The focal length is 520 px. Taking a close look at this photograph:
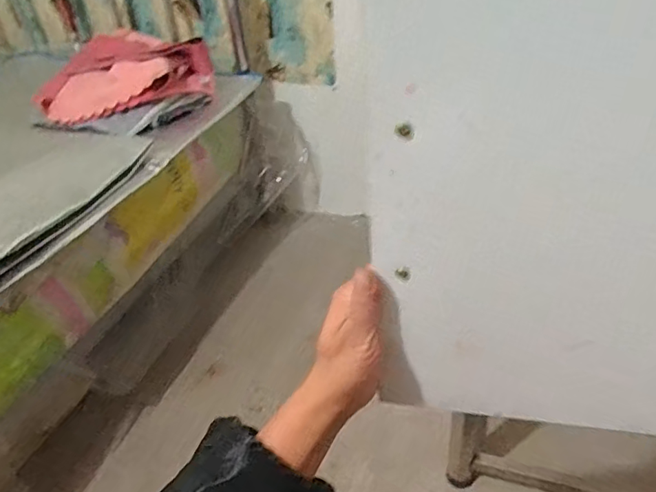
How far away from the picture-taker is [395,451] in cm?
98.7

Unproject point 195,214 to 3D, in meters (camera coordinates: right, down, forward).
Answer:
(-0.314, -0.075, 1.228)

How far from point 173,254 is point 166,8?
0.69 m

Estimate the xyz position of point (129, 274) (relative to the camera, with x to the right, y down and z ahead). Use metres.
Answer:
(-0.402, 0.059, 1.039)

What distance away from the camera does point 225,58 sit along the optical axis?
1.37 metres

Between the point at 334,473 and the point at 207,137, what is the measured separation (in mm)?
774

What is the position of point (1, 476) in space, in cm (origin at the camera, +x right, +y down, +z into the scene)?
(-55.1, 38.9, 84.9)

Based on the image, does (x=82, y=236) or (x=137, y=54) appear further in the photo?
(x=137, y=54)

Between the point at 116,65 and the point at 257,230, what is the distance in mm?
524

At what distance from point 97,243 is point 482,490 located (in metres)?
0.81

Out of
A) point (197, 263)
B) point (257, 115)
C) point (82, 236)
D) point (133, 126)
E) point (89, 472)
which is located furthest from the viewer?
point (257, 115)

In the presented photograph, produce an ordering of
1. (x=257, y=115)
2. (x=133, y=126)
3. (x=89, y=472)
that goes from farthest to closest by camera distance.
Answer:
(x=257, y=115) > (x=133, y=126) > (x=89, y=472)

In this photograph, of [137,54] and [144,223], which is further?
[137,54]

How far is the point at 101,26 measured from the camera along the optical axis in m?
1.56

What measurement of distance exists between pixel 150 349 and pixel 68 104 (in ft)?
1.97

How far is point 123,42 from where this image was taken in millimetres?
1265

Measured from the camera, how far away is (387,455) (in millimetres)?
982

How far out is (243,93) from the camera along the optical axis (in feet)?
4.15

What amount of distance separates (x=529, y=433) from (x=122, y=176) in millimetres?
904

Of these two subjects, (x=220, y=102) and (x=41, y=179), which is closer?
(x=41, y=179)

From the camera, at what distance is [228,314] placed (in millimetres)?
1295

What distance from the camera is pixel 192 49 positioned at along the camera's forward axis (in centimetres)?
120.6

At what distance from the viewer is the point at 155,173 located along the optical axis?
3.438ft
